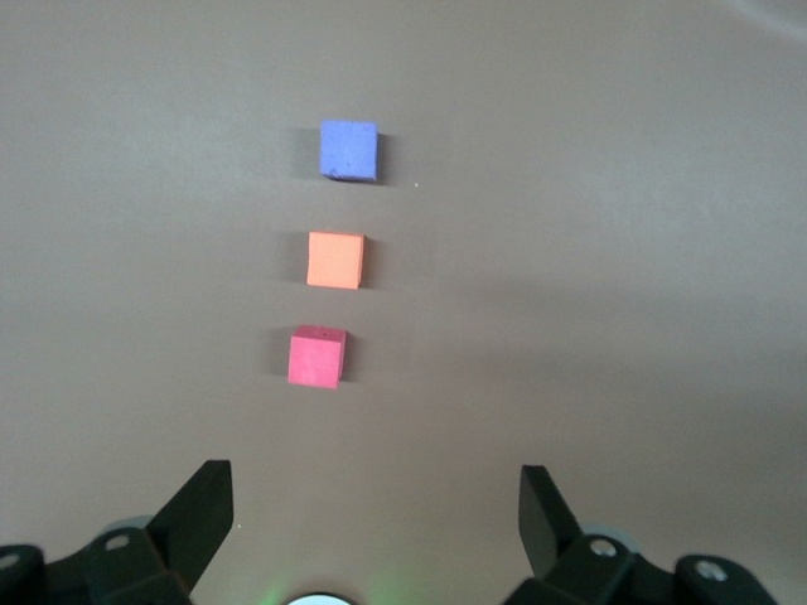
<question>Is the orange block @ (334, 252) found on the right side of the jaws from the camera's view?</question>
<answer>no</answer>
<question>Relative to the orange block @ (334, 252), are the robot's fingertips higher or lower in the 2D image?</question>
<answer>lower</answer>
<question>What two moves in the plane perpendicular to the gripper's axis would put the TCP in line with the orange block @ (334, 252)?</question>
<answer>73 mm left; 90 mm up</answer>
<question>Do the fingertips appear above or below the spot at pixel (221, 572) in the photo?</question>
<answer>above</answer>
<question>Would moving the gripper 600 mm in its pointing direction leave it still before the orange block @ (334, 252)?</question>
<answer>no</answer>
